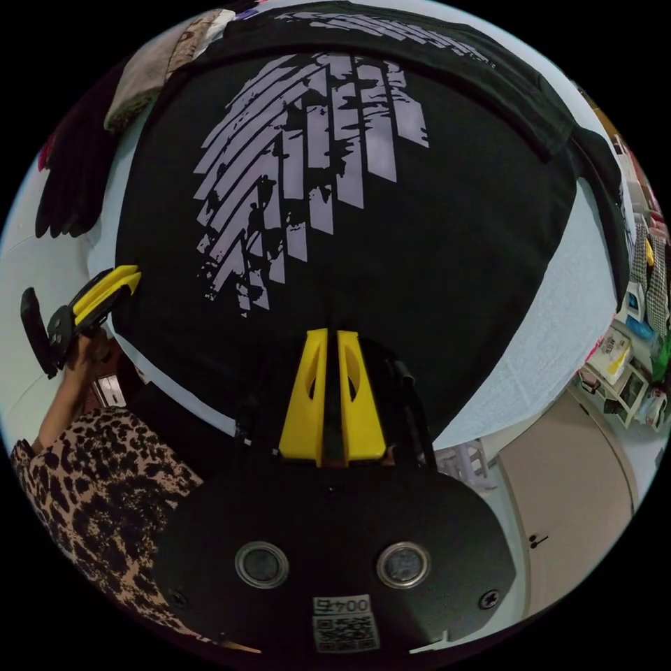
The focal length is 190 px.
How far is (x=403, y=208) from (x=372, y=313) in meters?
0.089

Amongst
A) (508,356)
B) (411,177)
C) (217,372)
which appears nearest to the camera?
(411,177)

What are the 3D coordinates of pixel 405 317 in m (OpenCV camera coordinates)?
(0.060, -0.019, 0.158)

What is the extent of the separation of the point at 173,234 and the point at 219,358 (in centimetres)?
16.6

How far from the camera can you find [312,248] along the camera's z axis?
15.0 cm

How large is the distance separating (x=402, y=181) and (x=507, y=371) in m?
0.217

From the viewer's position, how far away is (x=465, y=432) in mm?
214

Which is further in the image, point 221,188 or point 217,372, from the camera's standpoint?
point 217,372

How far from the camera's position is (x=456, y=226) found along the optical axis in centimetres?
11.9

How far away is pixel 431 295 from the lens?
0.146m

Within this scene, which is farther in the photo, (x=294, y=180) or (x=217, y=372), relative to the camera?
(x=217, y=372)

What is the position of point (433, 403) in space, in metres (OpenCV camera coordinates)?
(0.107, 0.068, 0.189)

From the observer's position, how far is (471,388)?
178 mm

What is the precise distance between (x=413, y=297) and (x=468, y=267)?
0.180 ft

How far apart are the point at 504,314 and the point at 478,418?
142 millimetres

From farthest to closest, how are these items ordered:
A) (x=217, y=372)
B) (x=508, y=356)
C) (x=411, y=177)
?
(x=217, y=372) > (x=508, y=356) > (x=411, y=177)

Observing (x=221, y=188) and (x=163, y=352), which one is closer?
(x=221, y=188)

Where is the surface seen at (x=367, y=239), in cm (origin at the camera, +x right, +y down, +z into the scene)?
(2.5, -7.9, 13.9)

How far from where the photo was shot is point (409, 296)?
151 mm

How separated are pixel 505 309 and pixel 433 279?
8.0 cm

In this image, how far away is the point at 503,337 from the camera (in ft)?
0.479

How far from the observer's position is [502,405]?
0.609ft

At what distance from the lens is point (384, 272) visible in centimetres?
14.7
